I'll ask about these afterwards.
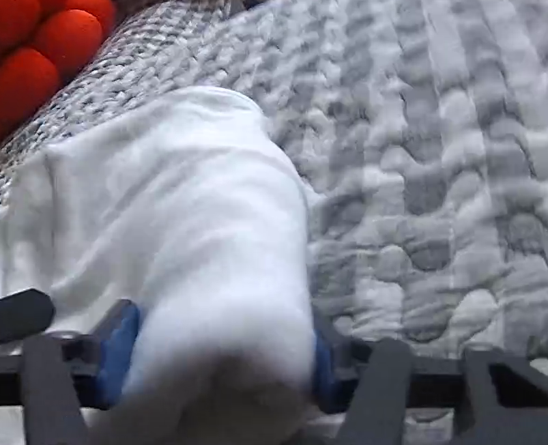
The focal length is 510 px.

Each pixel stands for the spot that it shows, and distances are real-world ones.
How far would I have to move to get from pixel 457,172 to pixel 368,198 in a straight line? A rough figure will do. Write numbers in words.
Four centimetres
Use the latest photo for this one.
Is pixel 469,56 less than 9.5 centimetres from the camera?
No
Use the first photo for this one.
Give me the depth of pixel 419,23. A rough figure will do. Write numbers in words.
Twenty-seven centimetres
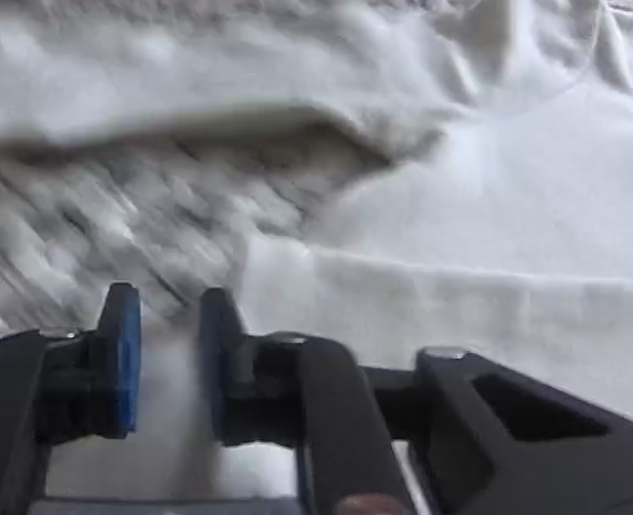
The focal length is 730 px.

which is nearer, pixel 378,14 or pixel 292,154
Pixel 292,154
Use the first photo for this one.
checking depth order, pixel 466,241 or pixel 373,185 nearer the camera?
Pixel 466,241
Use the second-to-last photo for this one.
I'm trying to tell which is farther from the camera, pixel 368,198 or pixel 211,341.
Pixel 368,198
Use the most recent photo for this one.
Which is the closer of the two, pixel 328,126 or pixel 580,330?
Pixel 580,330
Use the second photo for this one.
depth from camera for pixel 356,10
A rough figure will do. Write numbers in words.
Thirty centimetres
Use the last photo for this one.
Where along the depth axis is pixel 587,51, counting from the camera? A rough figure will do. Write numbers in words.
Twenty-six centimetres
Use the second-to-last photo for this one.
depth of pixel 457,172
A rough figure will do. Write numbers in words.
Eighteen centimetres
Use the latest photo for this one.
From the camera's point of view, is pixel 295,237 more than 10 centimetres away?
Yes
